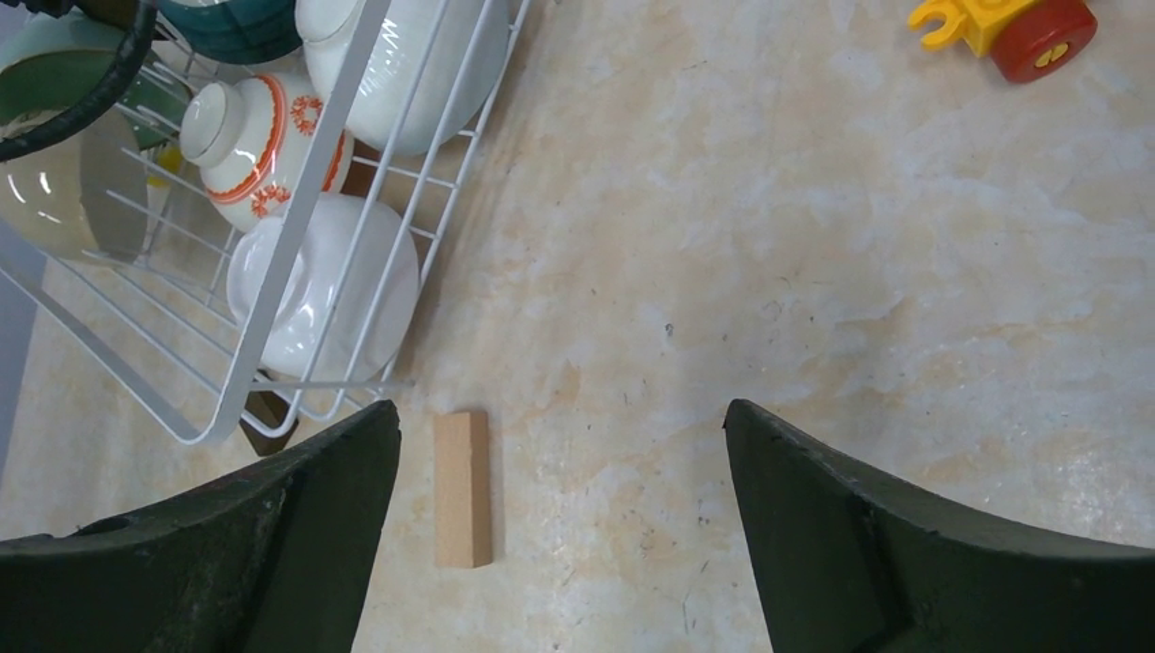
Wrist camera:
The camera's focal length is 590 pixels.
Q: What's the biggest dimension of the wooden block seen at x=463, y=520?
(A) 46 mm
(B) 75 mm
A: B
Q: open gripper how much for the wooden block seen at x=463, y=520?
(A) 57 mm
(B) 28 mm
(C) 80 mm
(D) 40 mm
A: B
Q: From the camera's point of view, is the red-and-yellow toy or the wooden block seen at x=463, y=520 farther away?
(A) the wooden block
(B) the red-and-yellow toy
A: A
Q: What is the true 3D distance from the red-and-yellow toy seen at x=1033, y=33 to the wooden block seen at x=463, y=520?
(A) 297 mm
(B) 140 mm
(C) 66 mm
A: A
